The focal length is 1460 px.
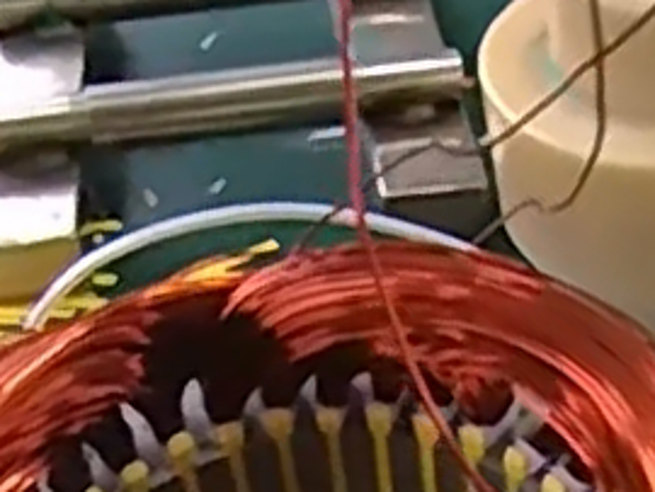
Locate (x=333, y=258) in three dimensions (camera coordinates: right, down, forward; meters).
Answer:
(0.001, 0.002, 0.250)

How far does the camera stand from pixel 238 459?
27.0 centimetres

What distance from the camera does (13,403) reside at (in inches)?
9.43

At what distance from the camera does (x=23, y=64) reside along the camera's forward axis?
2.004 feet

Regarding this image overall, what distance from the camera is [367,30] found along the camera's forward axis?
627 mm

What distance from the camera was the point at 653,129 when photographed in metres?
0.417

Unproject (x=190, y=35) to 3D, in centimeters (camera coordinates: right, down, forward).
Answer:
(-5.7, -8.9, 62.7)

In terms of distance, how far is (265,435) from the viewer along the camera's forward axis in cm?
26.9

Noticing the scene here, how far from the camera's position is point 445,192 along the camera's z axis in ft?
1.673

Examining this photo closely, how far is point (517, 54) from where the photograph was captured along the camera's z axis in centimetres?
45.3

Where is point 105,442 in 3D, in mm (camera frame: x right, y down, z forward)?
(-38, 34, 258)

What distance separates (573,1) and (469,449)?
207mm

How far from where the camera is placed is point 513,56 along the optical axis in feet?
1.485
